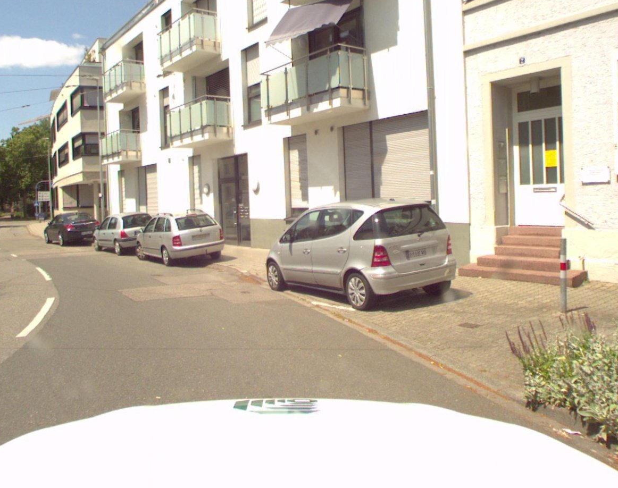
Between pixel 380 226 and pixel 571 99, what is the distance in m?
3.80

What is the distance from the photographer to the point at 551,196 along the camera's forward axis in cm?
998

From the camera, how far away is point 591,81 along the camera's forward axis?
8625 millimetres

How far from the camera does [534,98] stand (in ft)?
32.9

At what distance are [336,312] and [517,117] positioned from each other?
5729mm

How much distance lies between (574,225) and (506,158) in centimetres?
193

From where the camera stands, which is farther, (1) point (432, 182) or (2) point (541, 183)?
(1) point (432, 182)

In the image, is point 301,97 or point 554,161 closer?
point 554,161

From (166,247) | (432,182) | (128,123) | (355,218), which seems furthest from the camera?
(128,123)

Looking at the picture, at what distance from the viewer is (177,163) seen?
2067 centimetres

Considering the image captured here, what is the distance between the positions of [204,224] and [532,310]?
9.07 m

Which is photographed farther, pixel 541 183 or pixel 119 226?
pixel 119 226

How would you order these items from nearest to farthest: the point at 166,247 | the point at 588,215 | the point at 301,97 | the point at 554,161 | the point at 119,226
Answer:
the point at 588,215 → the point at 554,161 → the point at 301,97 → the point at 166,247 → the point at 119,226

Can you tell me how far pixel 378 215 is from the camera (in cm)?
749

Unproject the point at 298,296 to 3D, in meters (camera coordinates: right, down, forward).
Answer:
(-0.23, 0.87, 9.00)

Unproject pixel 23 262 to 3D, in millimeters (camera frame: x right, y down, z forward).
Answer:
(-9176, 573, 15837)

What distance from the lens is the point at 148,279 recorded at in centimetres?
1133

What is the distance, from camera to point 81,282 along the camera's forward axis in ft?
36.2

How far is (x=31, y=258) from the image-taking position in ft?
55.8

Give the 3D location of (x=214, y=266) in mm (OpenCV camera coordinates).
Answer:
(-2571, 555, 13579)

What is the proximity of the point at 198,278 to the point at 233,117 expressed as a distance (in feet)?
24.5

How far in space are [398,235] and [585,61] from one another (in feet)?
14.7

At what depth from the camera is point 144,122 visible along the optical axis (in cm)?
2318
